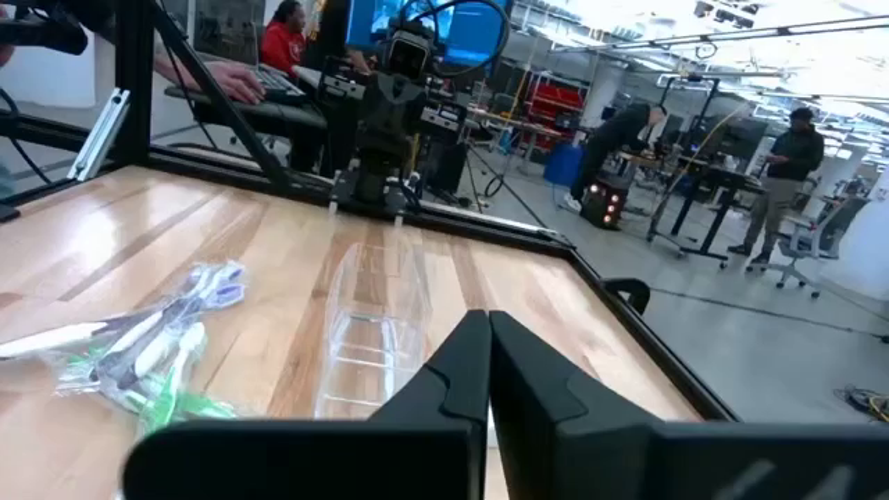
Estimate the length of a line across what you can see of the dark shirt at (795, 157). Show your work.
Actual span ≈ 47.1 cm
Edge pixels: (795, 132), (795, 179)
Span in pixels = 179 - 132 = 47 px
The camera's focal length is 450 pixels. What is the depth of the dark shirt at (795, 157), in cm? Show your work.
Distance = focal length · actual span / span in pixels = 450 · 47.1 / 47 = 451.0 cm
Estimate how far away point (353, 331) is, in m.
0.43
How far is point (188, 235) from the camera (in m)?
0.51
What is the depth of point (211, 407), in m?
0.29
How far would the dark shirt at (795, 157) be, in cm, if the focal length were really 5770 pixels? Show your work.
Distance = focal length · actual span / span in pixels = 5770 · 47.1 / 47 = 5782.3 cm
